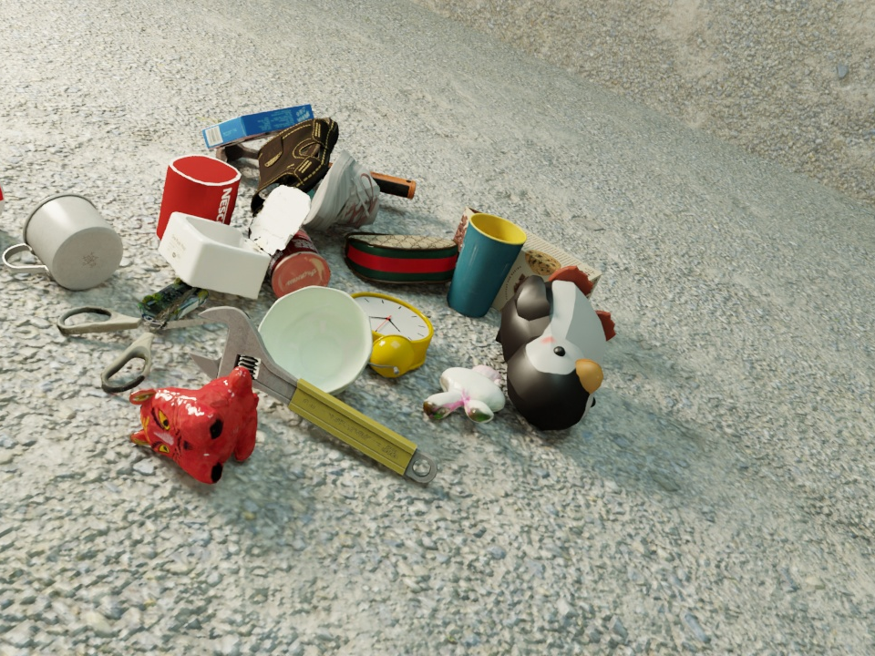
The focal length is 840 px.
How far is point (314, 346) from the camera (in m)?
0.827
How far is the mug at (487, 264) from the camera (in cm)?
109.6
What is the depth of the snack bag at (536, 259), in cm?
115.2
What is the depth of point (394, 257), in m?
1.117
